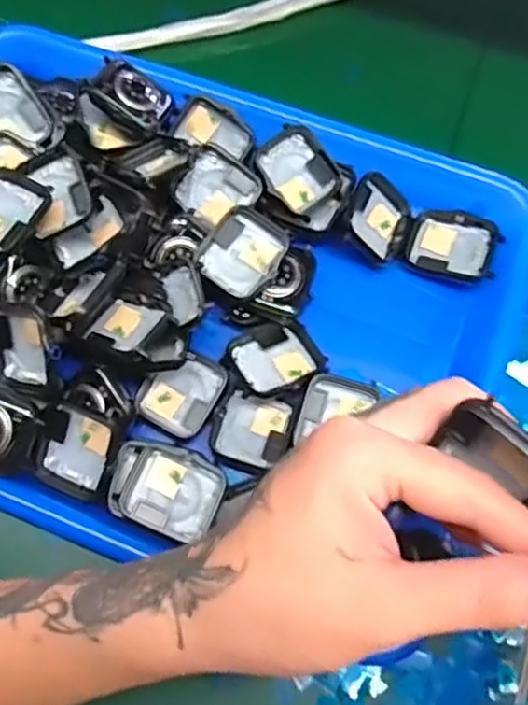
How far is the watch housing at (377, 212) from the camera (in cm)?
34.8
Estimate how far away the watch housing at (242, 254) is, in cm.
33.3
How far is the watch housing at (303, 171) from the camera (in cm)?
34.6
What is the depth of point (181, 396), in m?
0.325
